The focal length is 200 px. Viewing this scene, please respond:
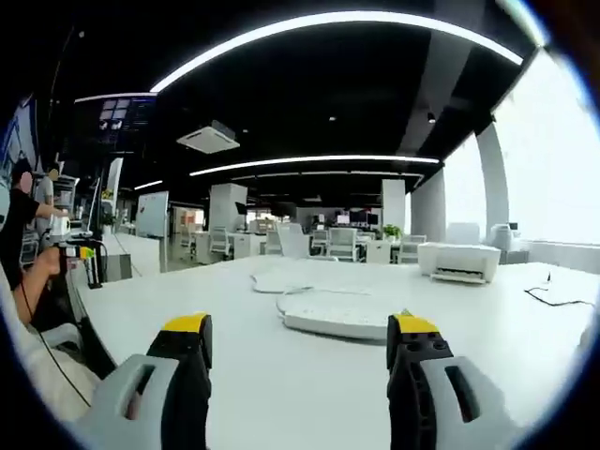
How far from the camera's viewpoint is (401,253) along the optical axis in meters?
2.94

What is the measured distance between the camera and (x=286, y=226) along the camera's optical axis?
176.8 cm

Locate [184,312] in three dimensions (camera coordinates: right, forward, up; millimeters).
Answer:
(-260, 361, -191)

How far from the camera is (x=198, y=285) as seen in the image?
575 millimetres

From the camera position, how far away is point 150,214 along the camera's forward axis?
2.21 metres

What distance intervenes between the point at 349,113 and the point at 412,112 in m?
1.09

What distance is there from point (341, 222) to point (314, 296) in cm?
559.4

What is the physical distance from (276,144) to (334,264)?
3.66m

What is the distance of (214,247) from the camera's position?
4057 mm

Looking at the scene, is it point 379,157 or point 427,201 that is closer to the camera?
point 379,157

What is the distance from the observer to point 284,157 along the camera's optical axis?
173.06 inches

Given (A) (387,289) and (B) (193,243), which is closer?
(A) (387,289)

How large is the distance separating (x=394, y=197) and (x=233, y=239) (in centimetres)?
464.4

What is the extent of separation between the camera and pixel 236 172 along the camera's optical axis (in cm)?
547.4

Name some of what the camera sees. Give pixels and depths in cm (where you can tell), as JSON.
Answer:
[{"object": "person", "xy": [21, 225]}, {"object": "power strip", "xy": [342, 317], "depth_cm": 34.5}, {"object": "white printer", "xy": [461, 262], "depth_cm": 64.5}]

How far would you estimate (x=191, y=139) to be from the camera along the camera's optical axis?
2929 millimetres

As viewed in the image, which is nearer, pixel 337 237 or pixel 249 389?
pixel 249 389

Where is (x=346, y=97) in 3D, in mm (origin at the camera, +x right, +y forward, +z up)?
(687, 2387, 1910)
